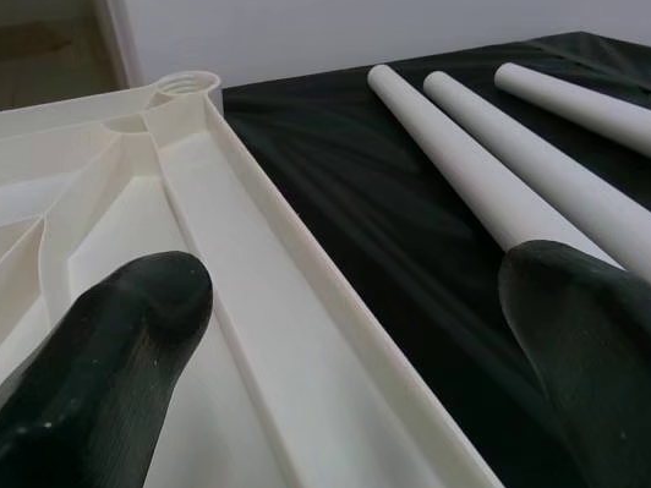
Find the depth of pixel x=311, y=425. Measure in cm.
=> It's 16.0 centimeters away.
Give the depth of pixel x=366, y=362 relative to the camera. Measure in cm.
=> Close to 17.7 centimeters.
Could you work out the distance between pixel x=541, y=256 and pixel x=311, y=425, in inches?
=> I'd say 4.0 inches.
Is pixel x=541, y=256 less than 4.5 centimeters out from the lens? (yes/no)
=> no
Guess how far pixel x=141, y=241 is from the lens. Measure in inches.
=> It's roughly 10.1 inches from the lens.
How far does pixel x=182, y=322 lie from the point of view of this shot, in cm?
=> I'd estimate 8.4 centimeters.
